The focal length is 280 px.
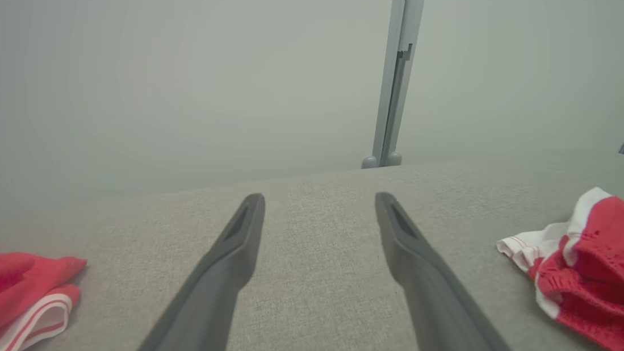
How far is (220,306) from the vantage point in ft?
0.218

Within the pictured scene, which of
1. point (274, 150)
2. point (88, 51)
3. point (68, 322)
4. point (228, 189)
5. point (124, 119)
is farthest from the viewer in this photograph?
point (274, 150)

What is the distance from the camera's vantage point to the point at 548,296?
18.4 cm

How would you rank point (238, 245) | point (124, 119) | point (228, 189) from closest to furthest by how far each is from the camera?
1. point (238, 245)
2. point (228, 189)
3. point (124, 119)

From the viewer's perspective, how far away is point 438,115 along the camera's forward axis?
70.7 cm

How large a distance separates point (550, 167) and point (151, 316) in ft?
1.744

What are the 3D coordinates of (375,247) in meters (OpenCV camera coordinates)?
(0.058, 0.065, 0.250)

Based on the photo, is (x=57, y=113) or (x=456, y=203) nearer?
(x=456, y=203)

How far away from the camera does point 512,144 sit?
0.803 m

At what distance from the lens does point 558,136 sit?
82.8 cm

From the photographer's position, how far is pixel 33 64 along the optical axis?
456 millimetres

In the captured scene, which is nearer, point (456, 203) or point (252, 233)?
point (252, 233)

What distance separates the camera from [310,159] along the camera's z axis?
2.211 feet

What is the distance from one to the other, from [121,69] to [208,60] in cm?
14.6

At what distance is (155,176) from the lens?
1.963 feet

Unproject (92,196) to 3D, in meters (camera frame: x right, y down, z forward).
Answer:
(-0.451, 0.043, 0.581)

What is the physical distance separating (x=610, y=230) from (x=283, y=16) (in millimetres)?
542

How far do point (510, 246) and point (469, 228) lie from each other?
4.0 centimetres

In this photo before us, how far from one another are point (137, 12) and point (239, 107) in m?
0.221

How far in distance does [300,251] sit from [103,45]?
0.495m

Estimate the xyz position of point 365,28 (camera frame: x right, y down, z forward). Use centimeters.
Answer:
(10.7, -29.5, 55.9)

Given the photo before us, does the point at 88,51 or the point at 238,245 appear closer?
the point at 238,245

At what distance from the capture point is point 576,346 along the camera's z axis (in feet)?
0.546
